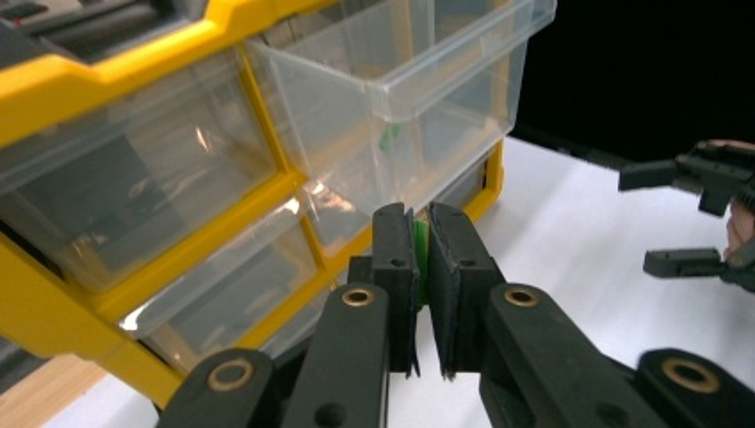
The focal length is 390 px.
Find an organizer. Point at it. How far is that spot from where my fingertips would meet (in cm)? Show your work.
Where the fingertips would meet: at (410, 239), depth: about 11.4 cm
Organizer: at (405, 75), depth: about 13.6 cm
Forward = object depth - fingertip depth = 13.6 - 11.4 = 2.2 cm
Right of the fingertips: about 0.0 cm
Down from the fingertips: about -5.6 cm
Straight-line distance = sqrt(forward^2 + right^2 + down^2) = sqrt(2.2^2 + 0.0^2 + (-5.6)^2) = 6.0 cm
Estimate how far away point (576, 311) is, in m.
0.37
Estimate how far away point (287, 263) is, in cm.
27.4
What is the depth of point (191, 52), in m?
0.16
